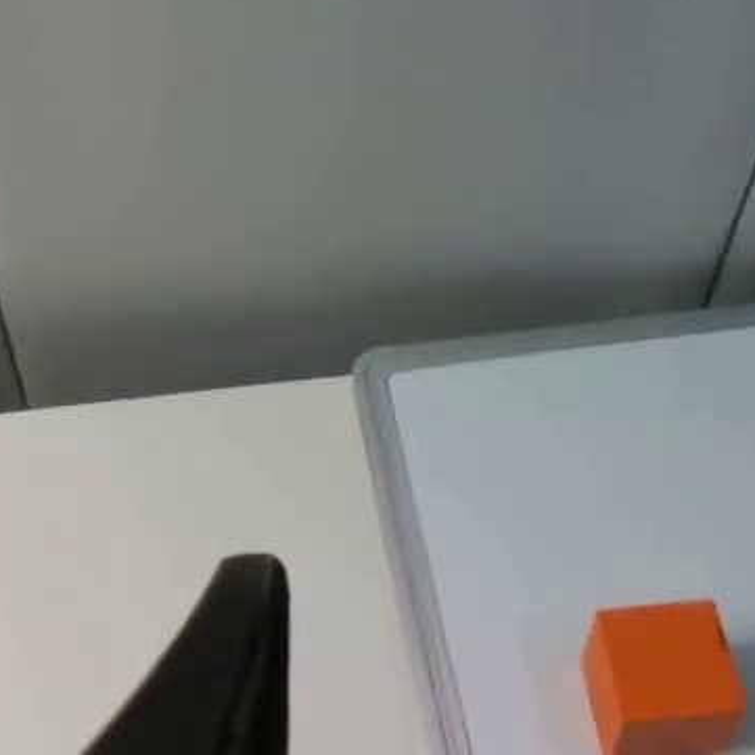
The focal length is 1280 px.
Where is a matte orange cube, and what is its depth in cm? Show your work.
Location: (659, 661)
Edges: (589, 688), (736, 673)
Apparent span = √((736 - 589)² + (688 - 673)²) = 148 px
Physical span ≈ 6.3 cm
Depth = focal length × physical span / apparent span = 1280 × 6.3 / 148 = 54.5 cm
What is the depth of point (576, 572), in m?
0.602
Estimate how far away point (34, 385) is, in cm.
74.8
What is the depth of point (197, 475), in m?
0.644
